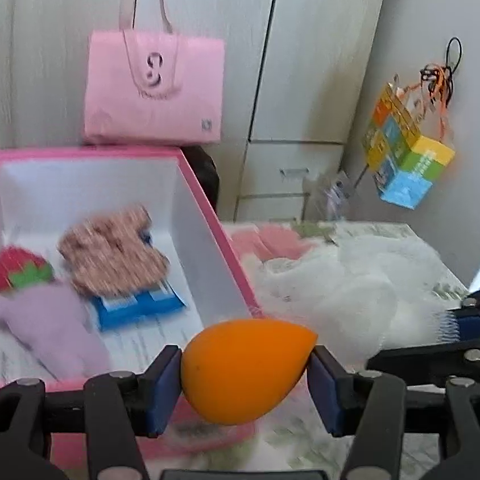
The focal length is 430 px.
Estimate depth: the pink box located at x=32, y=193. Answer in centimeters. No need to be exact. 41 cm
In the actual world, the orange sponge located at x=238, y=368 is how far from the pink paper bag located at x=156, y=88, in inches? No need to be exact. 35 in
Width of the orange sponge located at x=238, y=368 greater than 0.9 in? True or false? True
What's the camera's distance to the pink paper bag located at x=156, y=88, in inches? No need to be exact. 35 in
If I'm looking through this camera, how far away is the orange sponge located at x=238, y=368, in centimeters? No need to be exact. 13 cm
